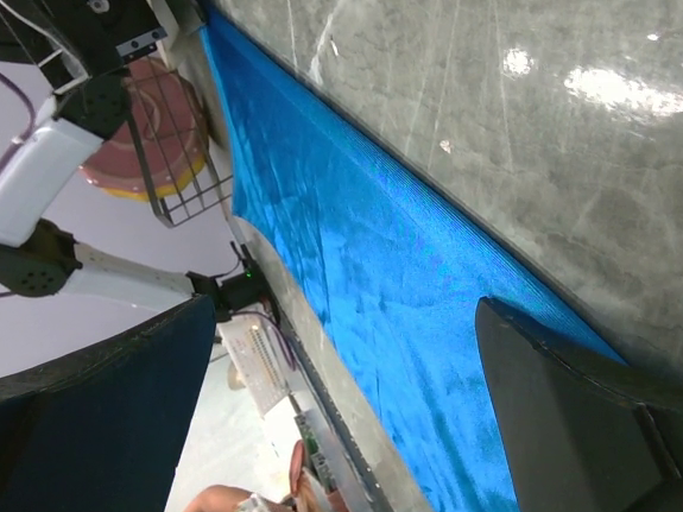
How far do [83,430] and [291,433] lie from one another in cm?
135.9

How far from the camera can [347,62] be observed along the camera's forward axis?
0.591 feet

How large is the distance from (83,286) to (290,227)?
0.410 meters

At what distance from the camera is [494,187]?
0.124 m

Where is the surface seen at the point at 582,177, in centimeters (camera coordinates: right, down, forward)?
(5.1, -1.6, 9.5)

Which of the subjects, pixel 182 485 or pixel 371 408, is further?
pixel 182 485

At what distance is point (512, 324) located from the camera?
0.385 ft

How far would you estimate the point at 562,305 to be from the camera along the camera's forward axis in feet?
0.370

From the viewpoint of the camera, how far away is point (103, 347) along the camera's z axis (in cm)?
10.3

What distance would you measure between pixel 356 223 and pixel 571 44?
157 millimetres

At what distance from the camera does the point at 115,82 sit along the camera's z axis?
0.484 meters

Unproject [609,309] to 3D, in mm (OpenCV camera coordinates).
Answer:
(60, 12, 101)

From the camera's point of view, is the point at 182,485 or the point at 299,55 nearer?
the point at 299,55

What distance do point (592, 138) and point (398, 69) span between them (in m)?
0.075

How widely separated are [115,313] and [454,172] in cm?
110.8

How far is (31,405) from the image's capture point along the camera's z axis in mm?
72

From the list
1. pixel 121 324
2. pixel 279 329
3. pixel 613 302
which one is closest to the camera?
pixel 613 302

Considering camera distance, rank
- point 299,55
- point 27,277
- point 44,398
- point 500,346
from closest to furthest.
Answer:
1. point 44,398
2. point 500,346
3. point 299,55
4. point 27,277

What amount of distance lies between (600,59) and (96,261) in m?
0.702

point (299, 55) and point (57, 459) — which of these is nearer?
point (57, 459)

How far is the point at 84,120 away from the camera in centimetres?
49.7

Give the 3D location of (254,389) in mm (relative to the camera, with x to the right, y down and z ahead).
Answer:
(-246, 379, 1343)

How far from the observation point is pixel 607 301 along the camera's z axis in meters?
0.101
